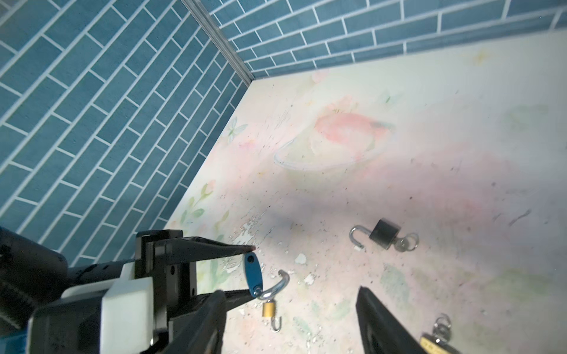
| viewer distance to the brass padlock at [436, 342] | 22.4 centimetres |
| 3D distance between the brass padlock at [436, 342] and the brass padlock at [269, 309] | 22.7 centimetres |
